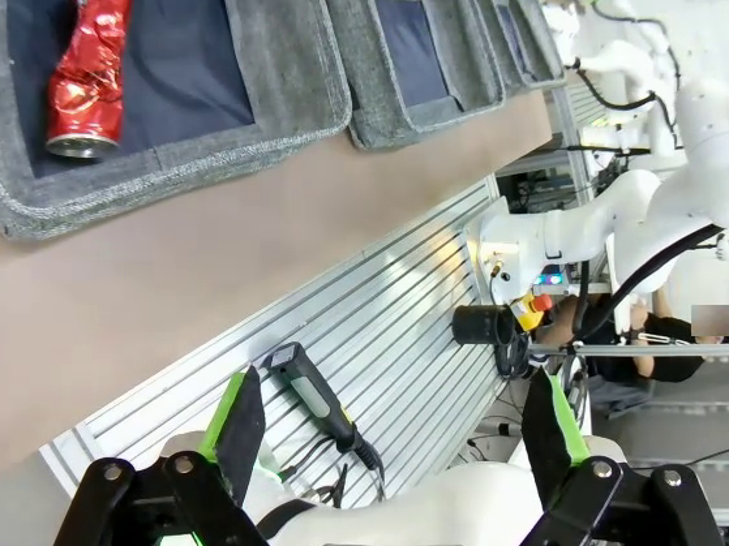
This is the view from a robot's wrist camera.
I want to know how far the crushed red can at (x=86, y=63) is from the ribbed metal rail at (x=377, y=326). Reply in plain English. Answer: The distance separating the crushed red can at (x=86, y=63) and the ribbed metal rail at (x=377, y=326) is roughly 22.9 in.
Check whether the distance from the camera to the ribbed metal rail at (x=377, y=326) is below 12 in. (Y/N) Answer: N
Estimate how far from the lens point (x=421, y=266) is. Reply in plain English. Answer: Point (x=421, y=266) has a depth from the camera of 33.4 in.
